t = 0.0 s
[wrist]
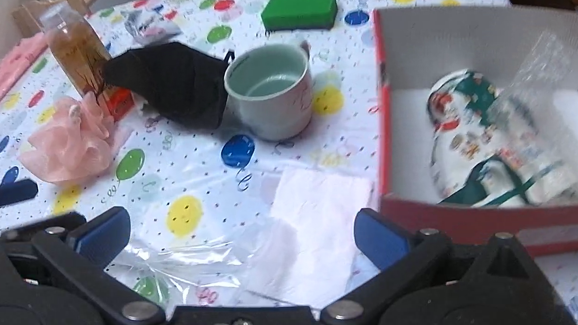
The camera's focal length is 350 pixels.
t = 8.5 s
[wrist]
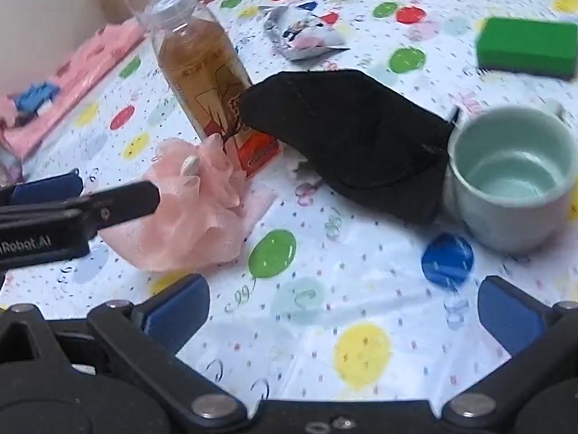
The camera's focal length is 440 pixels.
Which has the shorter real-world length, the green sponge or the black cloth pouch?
green sponge
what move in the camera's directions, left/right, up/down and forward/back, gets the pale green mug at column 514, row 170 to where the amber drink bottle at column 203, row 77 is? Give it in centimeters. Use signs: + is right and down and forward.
(-24, -7, +2)
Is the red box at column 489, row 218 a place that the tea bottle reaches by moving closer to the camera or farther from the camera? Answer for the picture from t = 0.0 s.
closer
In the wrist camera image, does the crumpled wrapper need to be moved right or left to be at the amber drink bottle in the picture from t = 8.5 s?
left
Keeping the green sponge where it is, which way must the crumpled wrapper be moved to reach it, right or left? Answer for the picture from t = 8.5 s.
right
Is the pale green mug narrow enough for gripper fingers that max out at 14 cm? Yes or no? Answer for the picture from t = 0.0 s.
Yes
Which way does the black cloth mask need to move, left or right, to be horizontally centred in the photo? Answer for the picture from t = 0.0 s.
right
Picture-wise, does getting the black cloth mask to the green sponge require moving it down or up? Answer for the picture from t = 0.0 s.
up
